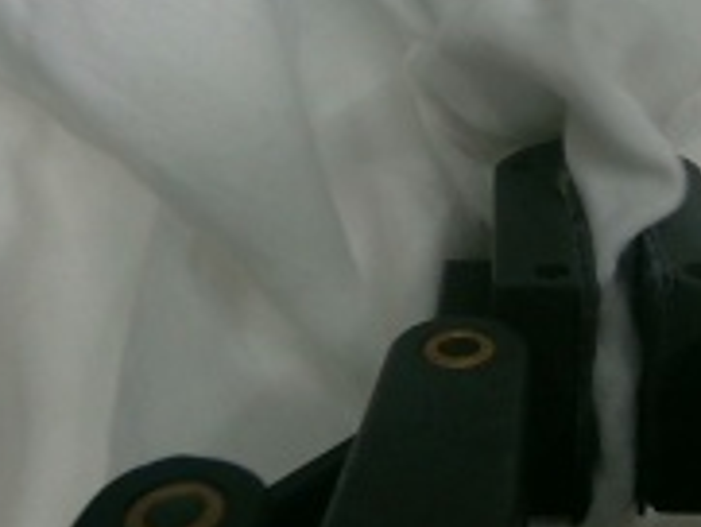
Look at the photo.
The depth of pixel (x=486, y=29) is 9.7 centimeters.
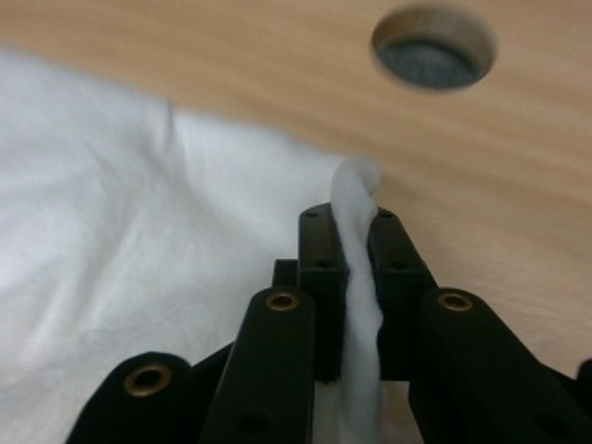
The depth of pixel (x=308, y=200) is 11.5 centimeters.
